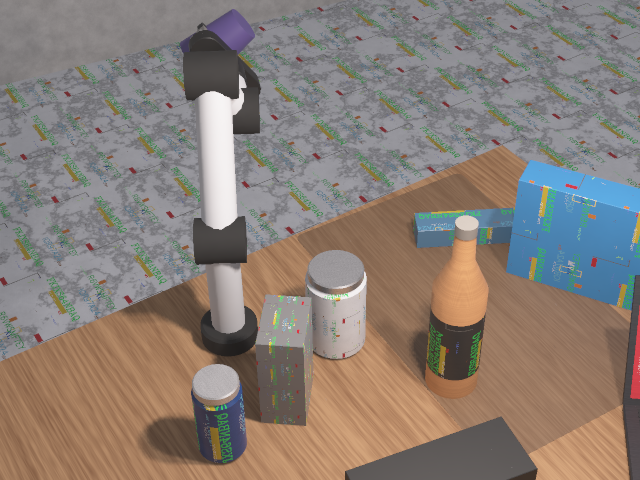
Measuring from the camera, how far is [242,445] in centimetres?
145.4

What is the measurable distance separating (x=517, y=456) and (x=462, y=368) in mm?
162

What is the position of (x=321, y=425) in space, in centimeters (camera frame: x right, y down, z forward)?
(0.2, 26.2, 150.6)

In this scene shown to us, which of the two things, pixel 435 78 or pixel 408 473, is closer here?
pixel 408 473

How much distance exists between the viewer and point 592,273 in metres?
1.656

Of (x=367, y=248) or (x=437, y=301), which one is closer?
(x=437, y=301)

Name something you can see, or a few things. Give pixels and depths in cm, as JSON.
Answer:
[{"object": "box", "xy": [285, 359], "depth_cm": 141.7}]

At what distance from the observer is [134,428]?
59.32 inches

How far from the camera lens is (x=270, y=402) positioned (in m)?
1.479

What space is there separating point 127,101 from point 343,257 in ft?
7.653

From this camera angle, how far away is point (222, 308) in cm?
156.1

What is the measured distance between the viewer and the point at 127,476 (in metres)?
1.445

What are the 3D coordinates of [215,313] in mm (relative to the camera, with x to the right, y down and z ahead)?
(-154, 108, 1575)

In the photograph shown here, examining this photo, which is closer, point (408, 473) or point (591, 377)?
point (408, 473)

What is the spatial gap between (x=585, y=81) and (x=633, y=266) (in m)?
2.285

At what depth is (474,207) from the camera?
186.2cm

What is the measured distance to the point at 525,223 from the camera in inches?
65.17

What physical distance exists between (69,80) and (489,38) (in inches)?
61.11
